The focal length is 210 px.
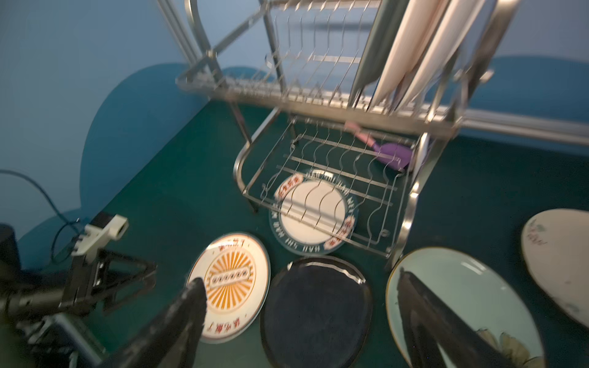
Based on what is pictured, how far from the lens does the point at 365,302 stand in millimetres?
355

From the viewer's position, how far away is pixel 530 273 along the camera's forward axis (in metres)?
0.350

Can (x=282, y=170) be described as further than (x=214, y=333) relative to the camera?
Yes

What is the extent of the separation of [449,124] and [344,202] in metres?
0.341

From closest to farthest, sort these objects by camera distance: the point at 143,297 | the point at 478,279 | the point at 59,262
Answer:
the point at 478,279 < the point at 143,297 < the point at 59,262

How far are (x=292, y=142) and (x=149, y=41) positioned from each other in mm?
543

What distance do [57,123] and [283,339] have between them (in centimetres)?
70.6

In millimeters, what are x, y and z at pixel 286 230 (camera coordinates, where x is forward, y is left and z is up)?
(457, 21, -127)

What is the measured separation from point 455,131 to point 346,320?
33.3cm

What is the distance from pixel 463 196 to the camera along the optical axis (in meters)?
0.445

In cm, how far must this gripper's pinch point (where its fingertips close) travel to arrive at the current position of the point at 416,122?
13.5

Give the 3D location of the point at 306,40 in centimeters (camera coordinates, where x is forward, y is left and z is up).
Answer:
(55.5, -2.7, 32.0)

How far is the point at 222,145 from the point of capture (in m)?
0.673

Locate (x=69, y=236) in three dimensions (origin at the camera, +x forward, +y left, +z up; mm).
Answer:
(564, 617, -175)

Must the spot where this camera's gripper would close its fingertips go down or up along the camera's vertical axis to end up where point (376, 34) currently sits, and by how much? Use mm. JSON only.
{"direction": "up", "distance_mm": 147}

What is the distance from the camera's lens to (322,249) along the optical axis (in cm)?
41.9

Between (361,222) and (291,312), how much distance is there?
0.215 meters

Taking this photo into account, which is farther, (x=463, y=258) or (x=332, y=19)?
(x=332, y=19)

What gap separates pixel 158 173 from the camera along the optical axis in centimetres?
64.8

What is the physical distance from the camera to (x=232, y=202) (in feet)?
1.767

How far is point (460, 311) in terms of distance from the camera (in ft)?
1.085

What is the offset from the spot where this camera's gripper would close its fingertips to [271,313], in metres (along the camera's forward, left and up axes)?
(0.280, 0.043, -0.196)

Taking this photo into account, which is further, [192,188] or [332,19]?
[192,188]

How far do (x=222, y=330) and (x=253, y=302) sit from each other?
0.065m

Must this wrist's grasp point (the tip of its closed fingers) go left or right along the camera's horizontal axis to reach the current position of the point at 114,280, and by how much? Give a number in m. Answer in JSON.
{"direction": "left", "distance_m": 0.269}

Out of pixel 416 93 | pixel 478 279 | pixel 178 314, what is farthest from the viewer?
pixel 478 279

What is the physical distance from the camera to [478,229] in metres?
0.403
